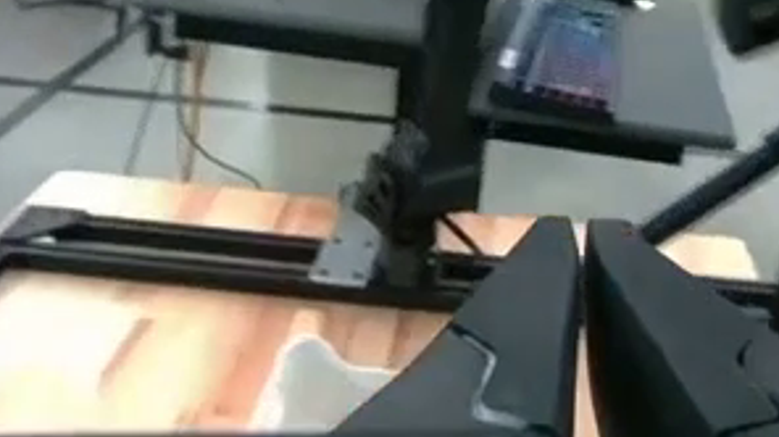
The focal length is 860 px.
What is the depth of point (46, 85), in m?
3.074
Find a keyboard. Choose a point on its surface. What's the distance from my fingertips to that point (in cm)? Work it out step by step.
Where the fingertips would meet: at (581, 254), depth ≈ 11.0 cm
Keyboard: at (556, 59), depth ≈ 113.7 cm
Forward = object depth - fingertip depth = 113.7 - 11.0 = 102.7 cm
Right of the fingertips ≈ 6.3 cm
Down from the fingertips ≈ -8.1 cm
Total distance = √(forward² + right² + down²) = √(102.7² + 6.3² + (-8.1)²) = 103.2 cm
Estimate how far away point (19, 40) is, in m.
3.409
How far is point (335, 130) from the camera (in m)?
2.969
